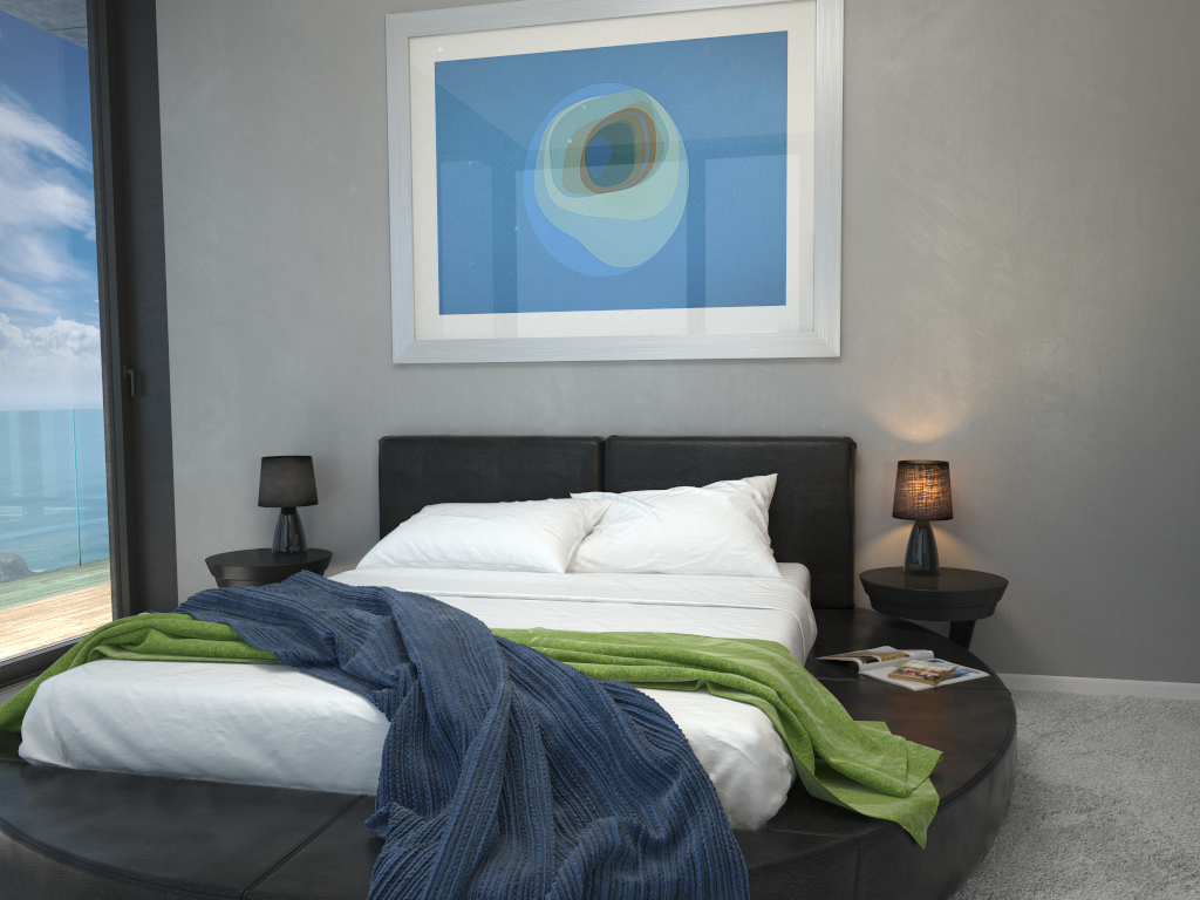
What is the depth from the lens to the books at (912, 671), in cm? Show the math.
Edge pixels: (816, 658), (985, 676)
Real size across the line of sight ≈ 49.7 cm
Size in the image = √((985 - 816)² + (676 - 658)²) = 170 px
Focal length ≈ 1040 px
Distance = focal length × real size / size in the image = 1040 × 49.7 / 170 = 304.0 cm
